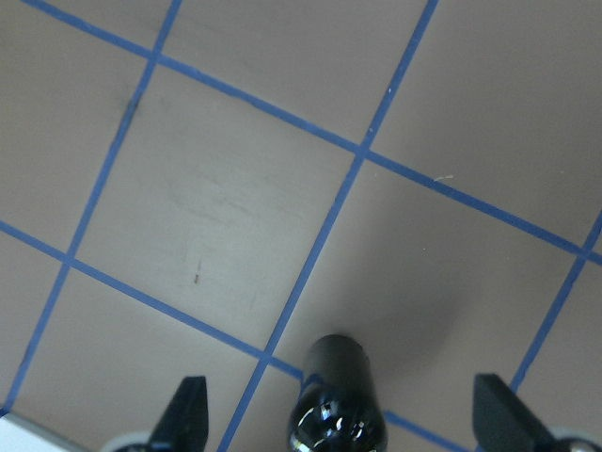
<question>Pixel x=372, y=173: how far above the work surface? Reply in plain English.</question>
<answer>Its height is 0.0 cm.</answer>
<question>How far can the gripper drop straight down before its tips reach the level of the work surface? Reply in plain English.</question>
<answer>The tips are 29.5 cm up.</answer>
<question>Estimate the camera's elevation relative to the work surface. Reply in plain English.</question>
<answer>It's 45.2 cm up.</answer>
